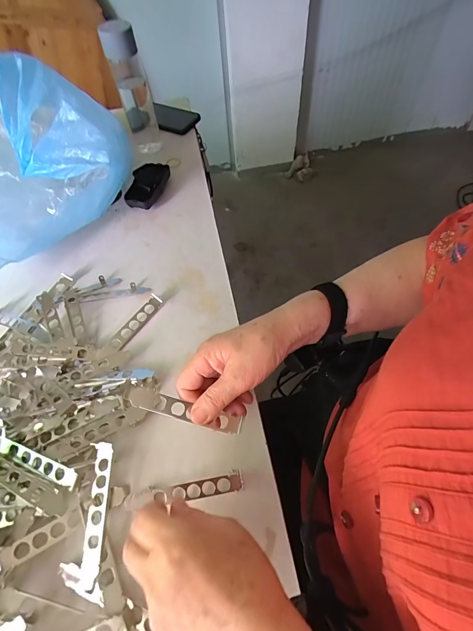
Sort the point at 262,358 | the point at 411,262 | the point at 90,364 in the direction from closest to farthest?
the point at 262,358 < the point at 411,262 < the point at 90,364

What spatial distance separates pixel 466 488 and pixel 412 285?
220 millimetres

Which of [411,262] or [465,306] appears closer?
[465,306]

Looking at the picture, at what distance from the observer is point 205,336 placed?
42.3cm

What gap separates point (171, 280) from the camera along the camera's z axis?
478 mm

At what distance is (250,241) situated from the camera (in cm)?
145.2

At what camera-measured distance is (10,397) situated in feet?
1.26

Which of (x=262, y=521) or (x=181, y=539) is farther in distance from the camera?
(x=262, y=521)

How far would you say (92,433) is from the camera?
0.36 meters

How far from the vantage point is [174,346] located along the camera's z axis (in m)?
0.41

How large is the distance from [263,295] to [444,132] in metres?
1.17

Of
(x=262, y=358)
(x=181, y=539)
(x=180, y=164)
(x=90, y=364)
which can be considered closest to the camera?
(x=181, y=539)

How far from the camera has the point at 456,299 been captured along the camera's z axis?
207 mm

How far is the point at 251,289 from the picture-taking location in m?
1.35

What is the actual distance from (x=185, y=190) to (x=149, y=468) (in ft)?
1.48

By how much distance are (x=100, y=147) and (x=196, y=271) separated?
217 mm

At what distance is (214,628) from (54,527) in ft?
0.66

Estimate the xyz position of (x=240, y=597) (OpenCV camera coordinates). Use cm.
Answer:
(0.2, 17.5, 19.7)

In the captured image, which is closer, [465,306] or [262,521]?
[465,306]

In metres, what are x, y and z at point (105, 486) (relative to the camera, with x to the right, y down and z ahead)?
(-0.132, 0.171, 0.319)

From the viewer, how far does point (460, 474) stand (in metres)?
0.17

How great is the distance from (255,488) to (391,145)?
1.73 m

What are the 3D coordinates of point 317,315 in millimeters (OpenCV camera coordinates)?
(80, 0, 315)
